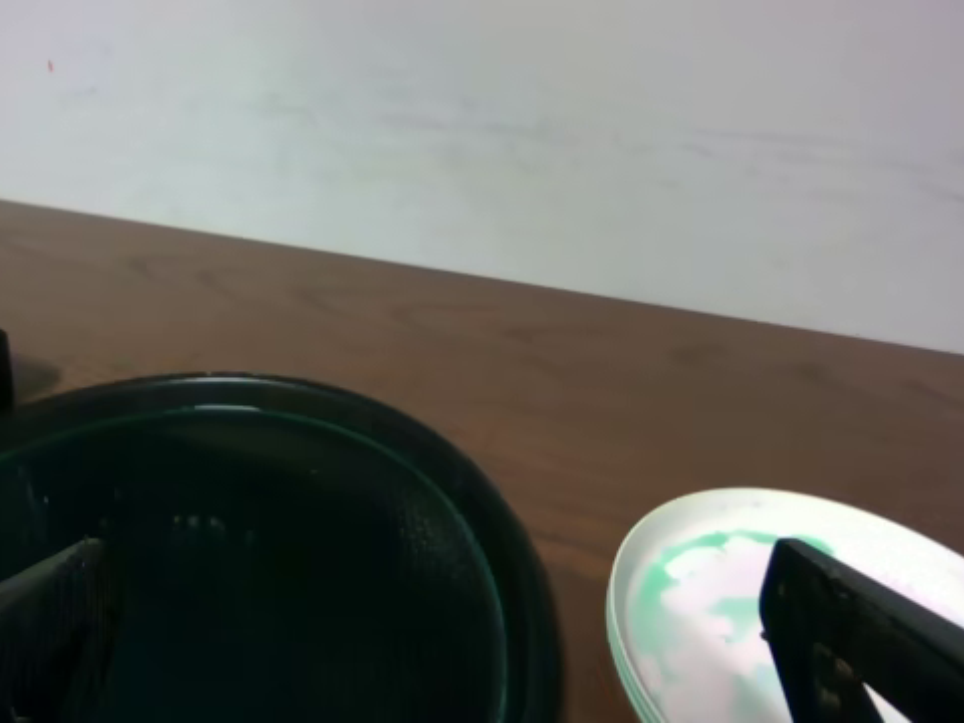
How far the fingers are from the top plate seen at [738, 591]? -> approximately 25.2 centimeters
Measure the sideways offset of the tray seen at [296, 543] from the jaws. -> 6.7 centimeters left
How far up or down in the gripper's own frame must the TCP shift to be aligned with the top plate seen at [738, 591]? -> 14.6 centimeters down
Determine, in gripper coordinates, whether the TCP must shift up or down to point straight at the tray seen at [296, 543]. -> down
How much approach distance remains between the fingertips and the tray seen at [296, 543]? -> approximately 18.3 centimeters
